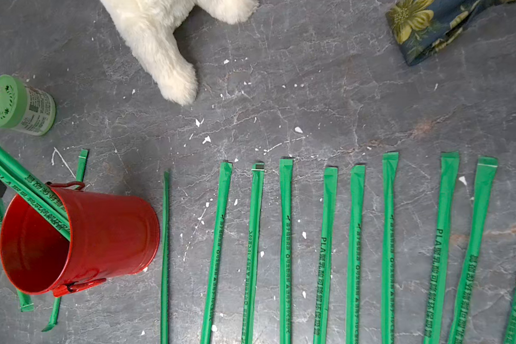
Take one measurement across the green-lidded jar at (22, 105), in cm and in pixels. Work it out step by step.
Actual size ~ 5.9 cm
Opposite edges: (12, 128), (31, 87)
Size in pixels = sqrt((31 - 12)**2 + (128 - 87)**2) = 45 px
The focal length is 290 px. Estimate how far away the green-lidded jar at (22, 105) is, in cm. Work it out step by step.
Depth = focal length * actual size / size in pixels = 290 * 5.9 / 45 = 38.0 cm
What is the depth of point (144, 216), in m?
0.337
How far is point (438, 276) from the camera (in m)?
0.255
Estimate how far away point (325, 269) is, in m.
0.288
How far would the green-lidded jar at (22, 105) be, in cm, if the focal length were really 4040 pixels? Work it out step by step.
Depth = focal length * actual size / size in pixels = 4040 * 5.9 / 45 = 529.7 cm
